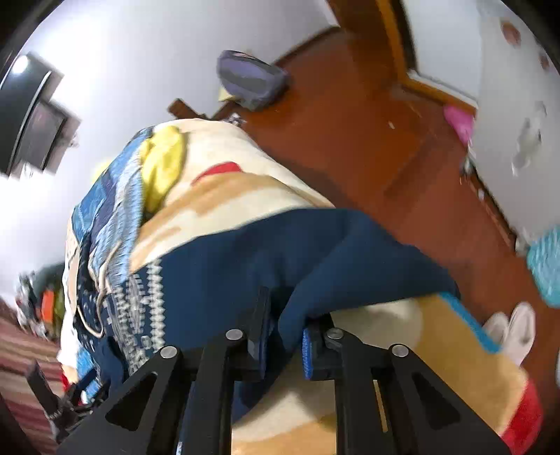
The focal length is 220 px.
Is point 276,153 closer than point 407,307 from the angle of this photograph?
No

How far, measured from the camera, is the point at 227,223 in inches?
6.85

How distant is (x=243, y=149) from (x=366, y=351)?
338 millimetres

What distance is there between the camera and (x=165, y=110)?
1063 mm

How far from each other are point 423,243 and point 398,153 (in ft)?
1.132

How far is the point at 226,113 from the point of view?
129.9cm

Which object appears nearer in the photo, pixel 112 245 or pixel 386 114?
pixel 112 245

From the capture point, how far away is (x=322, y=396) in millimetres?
93

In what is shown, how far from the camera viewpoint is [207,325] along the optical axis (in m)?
0.121

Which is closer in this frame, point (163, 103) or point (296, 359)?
point (296, 359)

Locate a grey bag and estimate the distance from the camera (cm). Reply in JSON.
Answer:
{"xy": [250, 79], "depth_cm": 100.3}

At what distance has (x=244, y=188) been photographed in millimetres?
201

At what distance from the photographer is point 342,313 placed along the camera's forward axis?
12.1 cm

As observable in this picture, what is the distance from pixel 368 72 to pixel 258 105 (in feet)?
2.237

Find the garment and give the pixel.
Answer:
(315, 252)

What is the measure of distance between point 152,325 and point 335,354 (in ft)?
0.448

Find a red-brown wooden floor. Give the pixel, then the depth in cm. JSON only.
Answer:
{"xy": [368, 139], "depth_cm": 73.9}

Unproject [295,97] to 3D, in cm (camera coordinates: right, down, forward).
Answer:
(7.7, -79.1, 103.6)

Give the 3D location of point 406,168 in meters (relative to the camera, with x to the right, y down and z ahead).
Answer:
(0.431, -0.235, 0.632)

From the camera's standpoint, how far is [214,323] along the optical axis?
121mm
